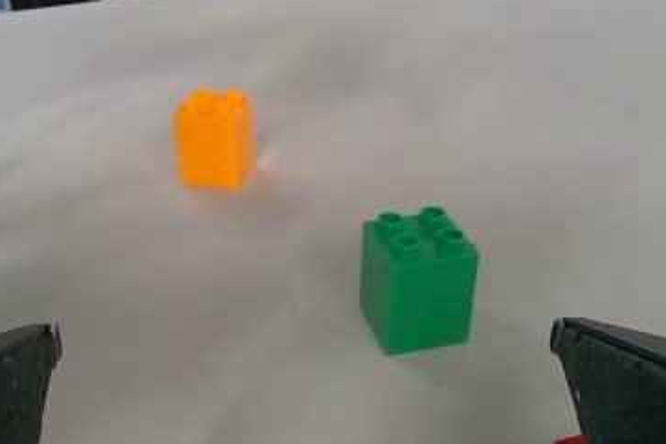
When painting this scene from back to front, would the green cube @ (419, 279) be painted after the orange cube @ (215, 140)? yes
If you stood beside the camera facing the same way as the lens, which side is the orange cube @ (215, 140) on, left or right? left
Suppose a sound pulse were emitted from the camera. Which would it hit later, the orange cube @ (215, 140) or the green cube @ (419, 279)? the orange cube
With pixel rows counted downward from the top edge, which has the larger row number, the green cube @ (419, 279) or the orange cube @ (215, 140)? the green cube
